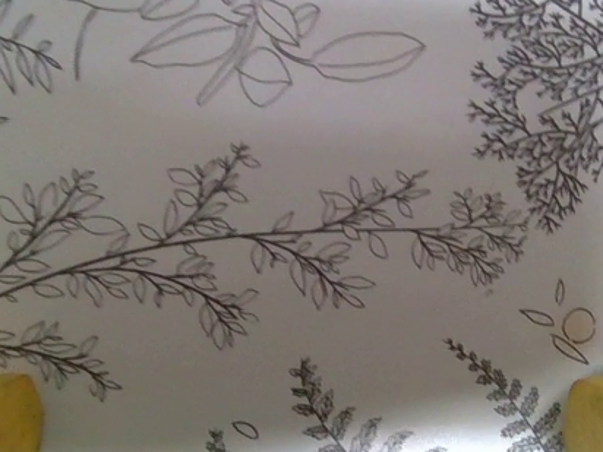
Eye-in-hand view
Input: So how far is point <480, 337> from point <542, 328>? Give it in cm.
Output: 1.3cm.
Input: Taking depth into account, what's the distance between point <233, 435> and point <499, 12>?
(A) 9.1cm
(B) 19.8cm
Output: A
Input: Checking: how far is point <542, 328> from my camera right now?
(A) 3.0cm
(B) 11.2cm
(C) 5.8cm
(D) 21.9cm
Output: B
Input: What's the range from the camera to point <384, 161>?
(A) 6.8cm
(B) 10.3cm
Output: B
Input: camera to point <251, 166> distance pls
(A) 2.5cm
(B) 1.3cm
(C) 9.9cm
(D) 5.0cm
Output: C
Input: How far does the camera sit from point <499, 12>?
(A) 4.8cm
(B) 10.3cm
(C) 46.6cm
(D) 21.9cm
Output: B
